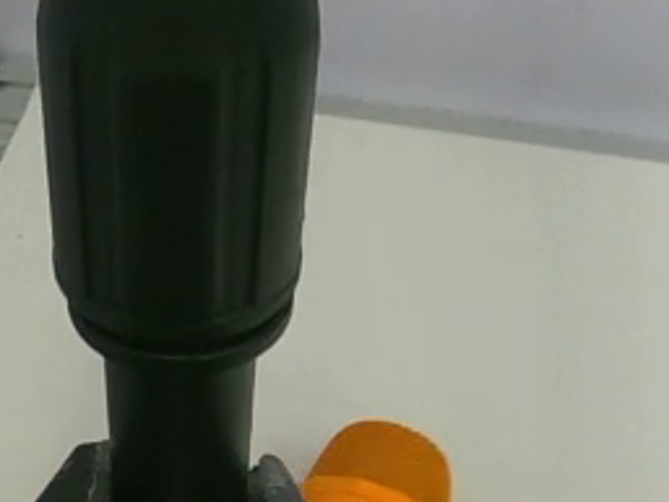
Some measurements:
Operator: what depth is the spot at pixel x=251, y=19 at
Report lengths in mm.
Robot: The spot at pixel x=251, y=19 sits about 78 mm away.
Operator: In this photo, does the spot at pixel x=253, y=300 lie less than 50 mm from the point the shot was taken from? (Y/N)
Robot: N.
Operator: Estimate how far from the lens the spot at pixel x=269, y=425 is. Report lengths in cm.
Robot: 36.1 cm from the camera.
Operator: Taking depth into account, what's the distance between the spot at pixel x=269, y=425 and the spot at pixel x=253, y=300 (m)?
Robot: It's about 0.275 m.
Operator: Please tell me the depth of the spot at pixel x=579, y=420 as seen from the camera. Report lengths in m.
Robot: About 0.382 m.
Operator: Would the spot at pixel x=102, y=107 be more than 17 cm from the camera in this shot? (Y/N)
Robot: N.
